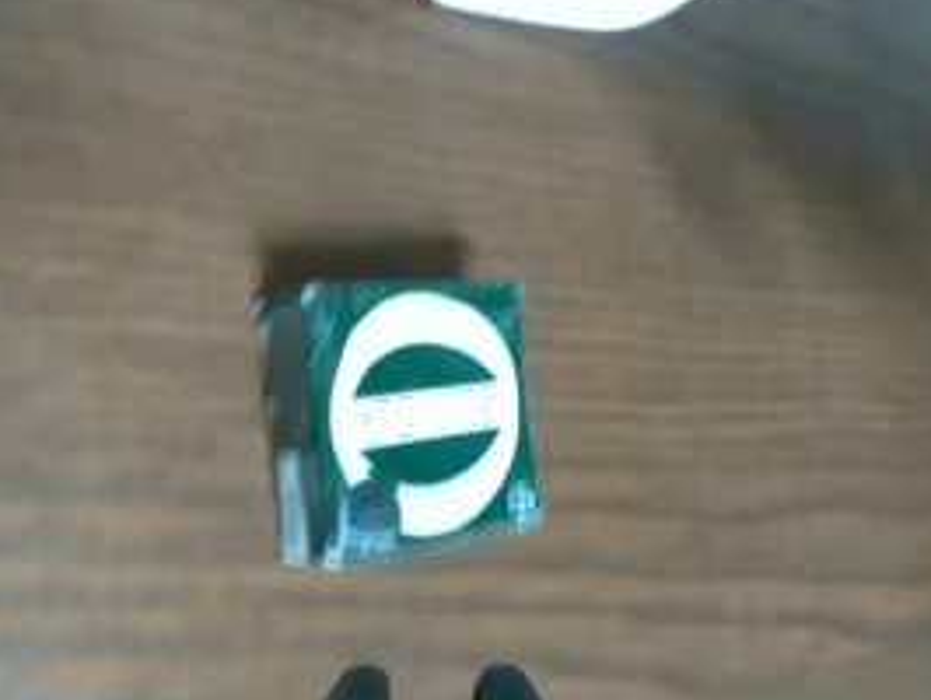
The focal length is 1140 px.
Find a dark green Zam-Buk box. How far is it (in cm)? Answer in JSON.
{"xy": [393, 355], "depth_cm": 27.0}
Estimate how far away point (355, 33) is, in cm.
30.4
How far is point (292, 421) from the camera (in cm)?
26.7
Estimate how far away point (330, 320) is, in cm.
26.2
